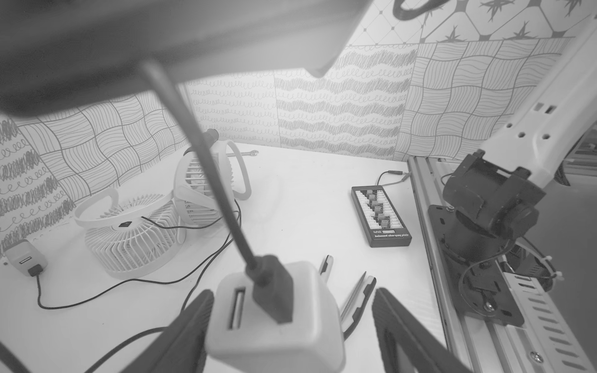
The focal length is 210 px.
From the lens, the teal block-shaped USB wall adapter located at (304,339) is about 6.5 cm away.
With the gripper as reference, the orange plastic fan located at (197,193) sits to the left.
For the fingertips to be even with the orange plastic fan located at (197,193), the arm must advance 23.1 cm.
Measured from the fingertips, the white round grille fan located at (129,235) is 34.0 cm away.
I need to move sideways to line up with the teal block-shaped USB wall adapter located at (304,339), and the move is 0.3 cm right.
